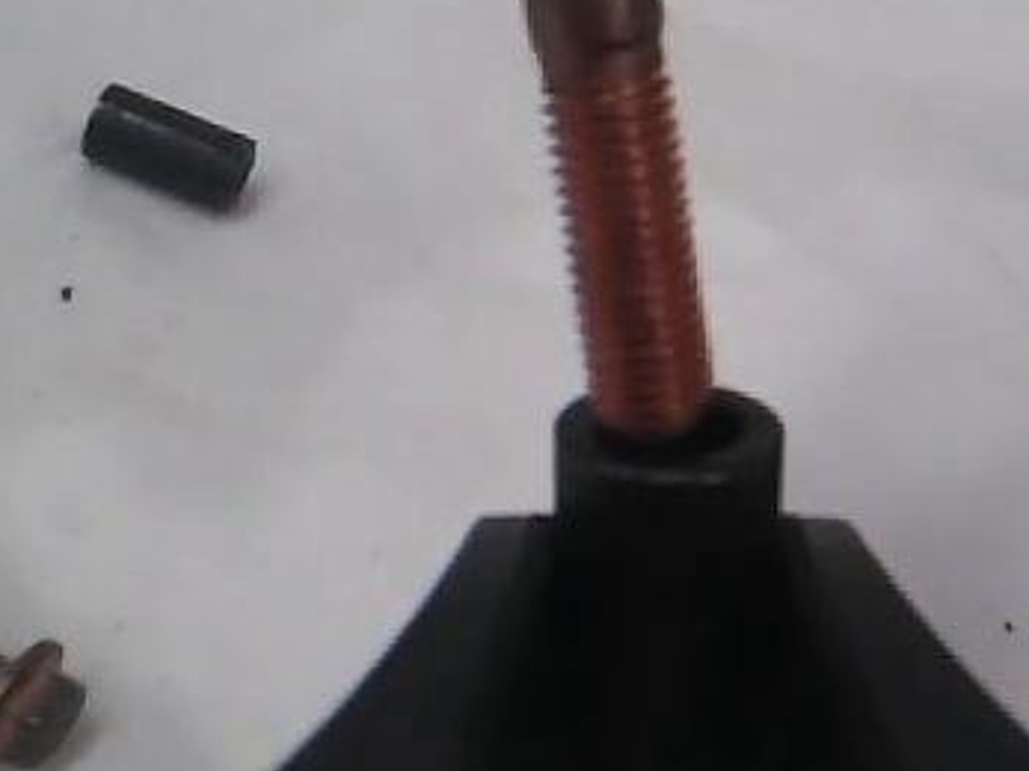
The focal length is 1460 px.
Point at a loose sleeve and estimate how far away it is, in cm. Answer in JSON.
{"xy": [170, 146], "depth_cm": 32.7}
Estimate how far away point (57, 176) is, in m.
0.331
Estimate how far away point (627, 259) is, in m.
0.101
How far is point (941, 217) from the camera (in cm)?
46.7
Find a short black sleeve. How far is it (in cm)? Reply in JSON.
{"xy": [668, 686], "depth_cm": 10.5}
